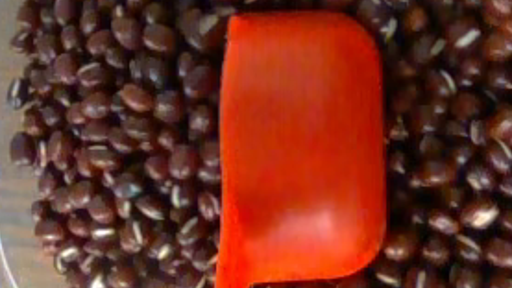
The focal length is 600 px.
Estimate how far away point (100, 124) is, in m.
0.138
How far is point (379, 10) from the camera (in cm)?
11.2
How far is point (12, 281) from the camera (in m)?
0.142
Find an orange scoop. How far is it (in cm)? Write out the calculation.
Location: (302, 69)
Edge pixels: (299, 279), (307, 12)
Span in the image = √((307 - 299)² + (279 - 12)²) = 267 px
Physical span ≈ 4.9 cm
Distance from the camera = focal length · physical span / span in the image = 600 · 4.9 / 267 = 11.0 cm
